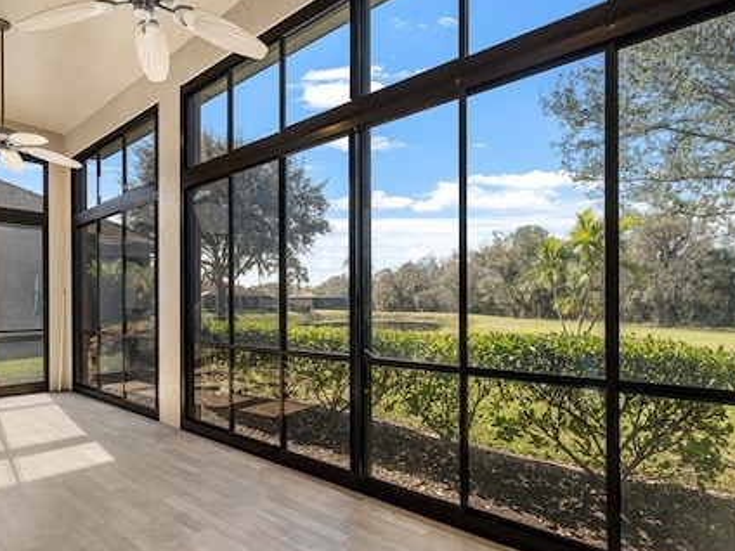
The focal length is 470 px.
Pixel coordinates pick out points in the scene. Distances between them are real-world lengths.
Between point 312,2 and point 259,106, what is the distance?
91 centimetres

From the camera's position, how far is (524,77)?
274 cm

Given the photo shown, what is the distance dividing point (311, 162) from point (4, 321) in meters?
5.56

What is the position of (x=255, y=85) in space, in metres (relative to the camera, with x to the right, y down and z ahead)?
(-1.02, -1.69, 4.14)

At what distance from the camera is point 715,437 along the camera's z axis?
7.27ft

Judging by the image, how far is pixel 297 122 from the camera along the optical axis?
12.2 feet

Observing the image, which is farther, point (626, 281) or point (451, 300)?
point (451, 300)

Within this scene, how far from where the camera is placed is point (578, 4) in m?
2.57

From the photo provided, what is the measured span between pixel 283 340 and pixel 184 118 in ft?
8.78

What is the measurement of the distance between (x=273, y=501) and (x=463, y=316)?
68.5 inches

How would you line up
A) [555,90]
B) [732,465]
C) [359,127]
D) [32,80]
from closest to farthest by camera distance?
[732,465]
[555,90]
[359,127]
[32,80]

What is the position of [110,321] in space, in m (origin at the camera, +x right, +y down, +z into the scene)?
(-3.55, 0.63, 5.98)

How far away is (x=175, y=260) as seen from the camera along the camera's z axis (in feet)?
15.7

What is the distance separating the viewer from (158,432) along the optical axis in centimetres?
450

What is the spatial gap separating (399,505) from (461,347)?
1127mm

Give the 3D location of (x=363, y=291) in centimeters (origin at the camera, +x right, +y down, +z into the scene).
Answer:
(-5, 12, 332)

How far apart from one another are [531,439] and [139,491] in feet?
8.51

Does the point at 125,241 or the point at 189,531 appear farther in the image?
the point at 125,241

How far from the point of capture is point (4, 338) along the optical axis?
603 centimetres

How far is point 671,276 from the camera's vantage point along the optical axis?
91.6 inches

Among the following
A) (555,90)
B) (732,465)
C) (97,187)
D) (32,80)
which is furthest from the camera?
(97,187)

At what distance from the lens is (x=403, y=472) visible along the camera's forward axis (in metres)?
3.08

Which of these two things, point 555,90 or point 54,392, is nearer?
point 555,90
